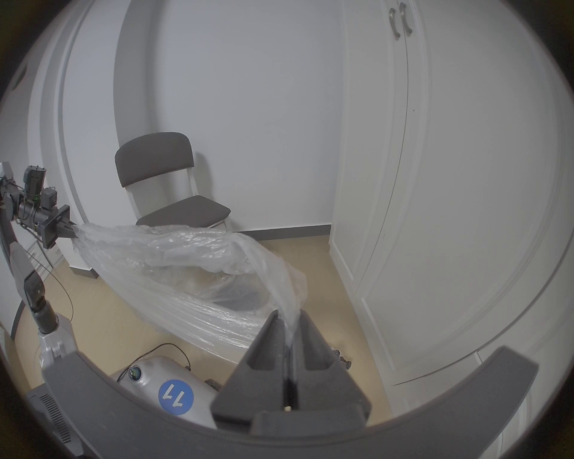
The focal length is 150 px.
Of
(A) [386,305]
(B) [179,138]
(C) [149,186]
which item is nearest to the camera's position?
(A) [386,305]

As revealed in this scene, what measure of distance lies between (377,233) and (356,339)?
18.18 inches

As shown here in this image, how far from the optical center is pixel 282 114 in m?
0.717

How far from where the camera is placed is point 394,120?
0.991 feet

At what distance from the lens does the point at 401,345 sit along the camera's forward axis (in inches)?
12.46

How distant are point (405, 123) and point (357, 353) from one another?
78.8 cm

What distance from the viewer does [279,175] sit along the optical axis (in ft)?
2.975

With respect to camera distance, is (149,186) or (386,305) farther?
(149,186)

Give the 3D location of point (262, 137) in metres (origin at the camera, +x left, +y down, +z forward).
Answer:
(0.135, -0.513, 0.776)

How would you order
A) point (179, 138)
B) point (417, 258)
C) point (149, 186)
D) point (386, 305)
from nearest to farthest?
point (417, 258)
point (386, 305)
point (179, 138)
point (149, 186)

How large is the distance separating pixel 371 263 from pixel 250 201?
0.780 meters

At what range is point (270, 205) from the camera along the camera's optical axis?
3.318ft

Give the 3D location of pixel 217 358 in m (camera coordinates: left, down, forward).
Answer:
(0.281, 0.517, 0.476)

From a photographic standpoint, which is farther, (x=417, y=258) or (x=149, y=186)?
(x=149, y=186)

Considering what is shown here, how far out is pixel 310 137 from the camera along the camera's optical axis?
0.799 metres

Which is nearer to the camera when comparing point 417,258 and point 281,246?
point 417,258

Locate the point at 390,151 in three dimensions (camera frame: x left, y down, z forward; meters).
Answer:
(-0.285, -0.214, 0.349)

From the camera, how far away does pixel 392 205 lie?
1.234 feet

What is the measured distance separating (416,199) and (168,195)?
1242 mm

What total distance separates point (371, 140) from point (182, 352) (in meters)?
1.092

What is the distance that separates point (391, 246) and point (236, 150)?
87.0 cm

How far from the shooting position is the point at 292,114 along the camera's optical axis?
71.9 centimetres

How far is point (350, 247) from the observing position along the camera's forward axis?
67.2 centimetres
